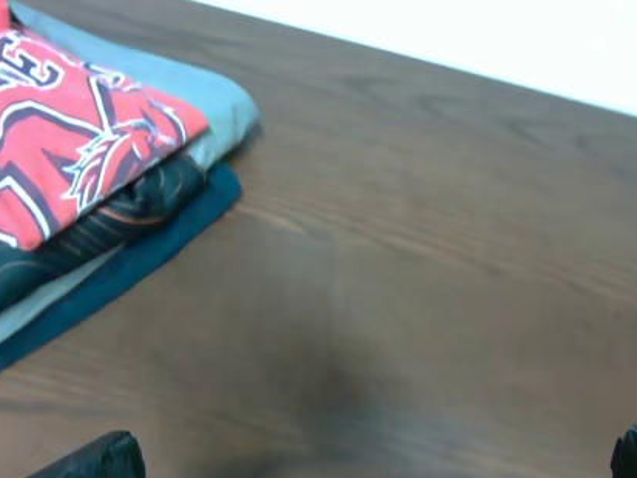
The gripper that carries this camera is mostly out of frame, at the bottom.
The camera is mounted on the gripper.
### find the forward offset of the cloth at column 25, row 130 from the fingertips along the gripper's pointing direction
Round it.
The cloth at column 25, row 130 is 22 cm ahead.

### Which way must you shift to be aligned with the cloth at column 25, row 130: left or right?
Easy: left.

